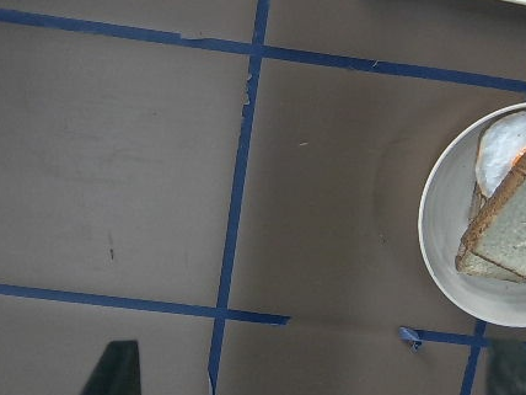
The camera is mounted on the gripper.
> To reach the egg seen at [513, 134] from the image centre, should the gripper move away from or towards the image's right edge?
towards
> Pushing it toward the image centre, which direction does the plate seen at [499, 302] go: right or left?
left
